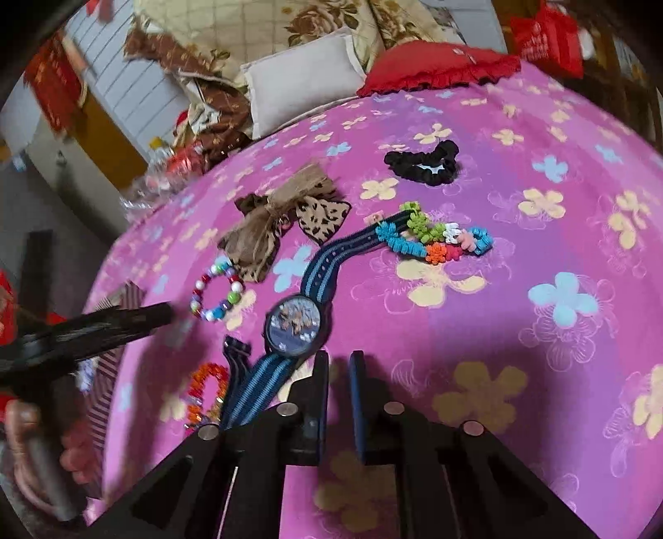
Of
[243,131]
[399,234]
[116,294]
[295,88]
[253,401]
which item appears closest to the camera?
[253,401]

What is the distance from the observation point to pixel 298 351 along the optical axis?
13.8 centimetres

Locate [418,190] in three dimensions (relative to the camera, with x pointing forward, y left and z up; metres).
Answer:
(0.187, -0.069, 0.084)

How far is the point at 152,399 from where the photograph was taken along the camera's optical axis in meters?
0.183

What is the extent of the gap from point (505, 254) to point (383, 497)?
14.4 cm

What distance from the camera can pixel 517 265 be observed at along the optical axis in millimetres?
118

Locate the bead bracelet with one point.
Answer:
[218, 295]

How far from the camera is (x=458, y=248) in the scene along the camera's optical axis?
0.449 ft

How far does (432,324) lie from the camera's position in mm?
124

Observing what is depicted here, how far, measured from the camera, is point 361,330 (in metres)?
0.141

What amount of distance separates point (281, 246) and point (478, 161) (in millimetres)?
196

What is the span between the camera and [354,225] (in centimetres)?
19.3

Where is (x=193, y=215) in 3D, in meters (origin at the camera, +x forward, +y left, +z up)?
(0.406, 0.259, 0.145)

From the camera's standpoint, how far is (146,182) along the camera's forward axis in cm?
77.7

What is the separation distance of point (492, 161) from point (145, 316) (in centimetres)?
31.4

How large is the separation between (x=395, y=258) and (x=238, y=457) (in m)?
0.138

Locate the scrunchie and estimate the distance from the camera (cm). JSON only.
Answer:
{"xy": [422, 162], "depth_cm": 19.3}

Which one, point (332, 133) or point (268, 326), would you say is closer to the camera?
point (268, 326)

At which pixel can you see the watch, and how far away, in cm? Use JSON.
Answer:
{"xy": [295, 319], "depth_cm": 14.9}

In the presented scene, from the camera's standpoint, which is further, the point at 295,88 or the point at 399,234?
the point at 295,88

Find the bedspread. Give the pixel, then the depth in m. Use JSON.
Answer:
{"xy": [538, 231], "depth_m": 0.121}
